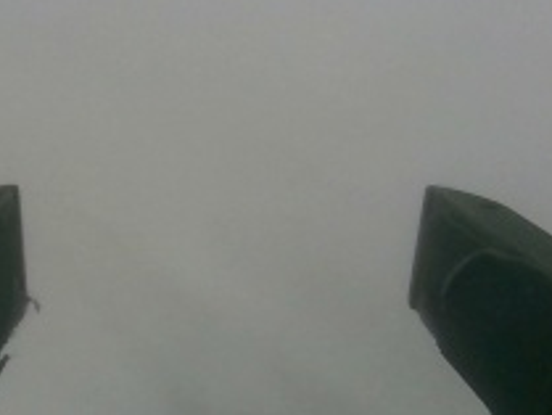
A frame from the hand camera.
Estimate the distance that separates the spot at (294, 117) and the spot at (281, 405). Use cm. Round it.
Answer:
13 centimetres
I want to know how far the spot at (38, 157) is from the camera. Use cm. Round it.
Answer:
23 centimetres
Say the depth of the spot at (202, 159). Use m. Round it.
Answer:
0.23 metres
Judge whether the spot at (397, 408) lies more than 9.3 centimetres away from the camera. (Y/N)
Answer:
Y
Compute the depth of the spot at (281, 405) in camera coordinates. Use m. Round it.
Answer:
0.16 metres
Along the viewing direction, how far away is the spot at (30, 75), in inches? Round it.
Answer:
10 inches
